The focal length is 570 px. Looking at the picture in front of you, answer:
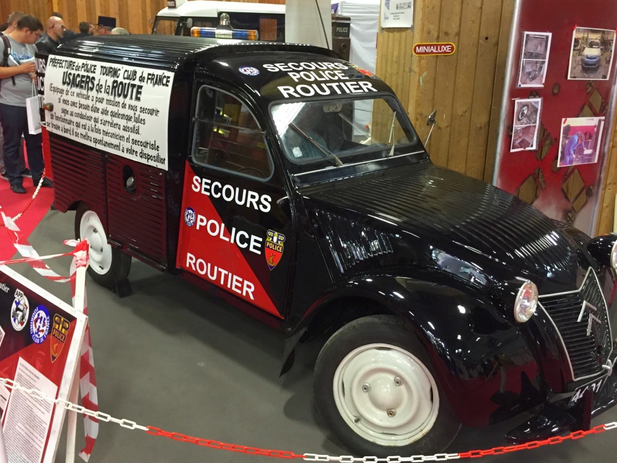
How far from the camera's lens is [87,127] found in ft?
13.0

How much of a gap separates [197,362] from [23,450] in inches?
50.9

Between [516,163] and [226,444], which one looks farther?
[516,163]

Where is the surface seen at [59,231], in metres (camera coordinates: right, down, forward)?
(-2.45, 0.00, 5.63)

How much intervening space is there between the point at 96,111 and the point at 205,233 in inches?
49.8

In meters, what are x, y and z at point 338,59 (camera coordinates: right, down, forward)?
(0.20, -1.16, 3.86)

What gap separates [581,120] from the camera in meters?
4.50

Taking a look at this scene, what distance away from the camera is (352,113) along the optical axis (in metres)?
3.53

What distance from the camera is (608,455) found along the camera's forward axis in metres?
2.78

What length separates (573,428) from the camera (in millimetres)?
2437

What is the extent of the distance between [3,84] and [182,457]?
5001 millimetres

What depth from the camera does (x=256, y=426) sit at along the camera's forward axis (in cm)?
293

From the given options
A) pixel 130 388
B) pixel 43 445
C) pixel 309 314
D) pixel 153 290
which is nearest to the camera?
pixel 43 445

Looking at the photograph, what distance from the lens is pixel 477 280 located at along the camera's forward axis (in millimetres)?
2487

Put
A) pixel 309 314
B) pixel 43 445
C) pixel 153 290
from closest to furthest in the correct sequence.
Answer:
pixel 43 445 < pixel 309 314 < pixel 153 290

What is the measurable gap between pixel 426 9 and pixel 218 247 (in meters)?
2.34

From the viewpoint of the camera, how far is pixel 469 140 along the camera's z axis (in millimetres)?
4590

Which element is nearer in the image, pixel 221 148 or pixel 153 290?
pixel 221 148

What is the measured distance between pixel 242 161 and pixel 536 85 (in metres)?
2.43

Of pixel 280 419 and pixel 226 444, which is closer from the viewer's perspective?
pixel 226 444

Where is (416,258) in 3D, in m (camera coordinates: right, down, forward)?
(0.49, 0.12, 2.61)

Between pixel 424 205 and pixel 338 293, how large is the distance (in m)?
0.67

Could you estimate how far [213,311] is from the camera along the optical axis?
4103mm
